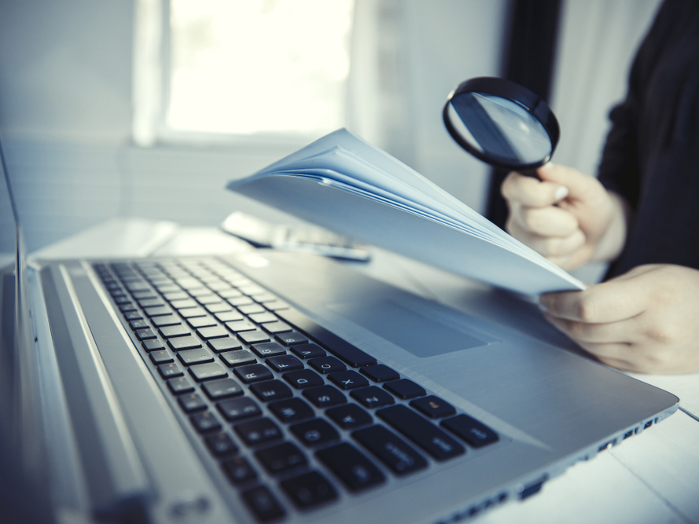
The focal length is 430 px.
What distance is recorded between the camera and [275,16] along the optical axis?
2.29 metres

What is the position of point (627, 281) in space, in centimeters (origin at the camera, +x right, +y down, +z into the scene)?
(24, 2, 38)

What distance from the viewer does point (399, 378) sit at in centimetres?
31

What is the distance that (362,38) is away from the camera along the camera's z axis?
209cm

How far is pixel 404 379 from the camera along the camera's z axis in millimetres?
299

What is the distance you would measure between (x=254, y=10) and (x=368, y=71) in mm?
718

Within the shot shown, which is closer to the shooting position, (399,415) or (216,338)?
(399,415)

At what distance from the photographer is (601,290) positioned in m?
0.37

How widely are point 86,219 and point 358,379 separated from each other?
2113mm

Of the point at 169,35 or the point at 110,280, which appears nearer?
the point at 110,280

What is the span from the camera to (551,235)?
600 millimetres

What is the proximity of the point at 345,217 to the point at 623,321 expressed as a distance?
0.93ft

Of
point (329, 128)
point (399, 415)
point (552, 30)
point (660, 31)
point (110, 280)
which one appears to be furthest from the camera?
point (329, 128)

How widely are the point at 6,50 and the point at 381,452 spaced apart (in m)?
2.34

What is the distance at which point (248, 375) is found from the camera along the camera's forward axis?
285 mm

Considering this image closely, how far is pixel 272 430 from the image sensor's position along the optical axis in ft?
0.73

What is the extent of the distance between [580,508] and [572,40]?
2426 millimetres

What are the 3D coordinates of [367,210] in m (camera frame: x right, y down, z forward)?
(0.02, -0.04, 0.38)

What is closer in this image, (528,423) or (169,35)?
(528,423)

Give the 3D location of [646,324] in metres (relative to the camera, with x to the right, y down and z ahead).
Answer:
(0.26, 0.05, 0.38)

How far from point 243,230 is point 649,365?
0.74 m

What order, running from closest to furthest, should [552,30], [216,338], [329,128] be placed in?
[216,338], [552,30], [329,128]

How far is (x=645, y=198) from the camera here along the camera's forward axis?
83 centimetres
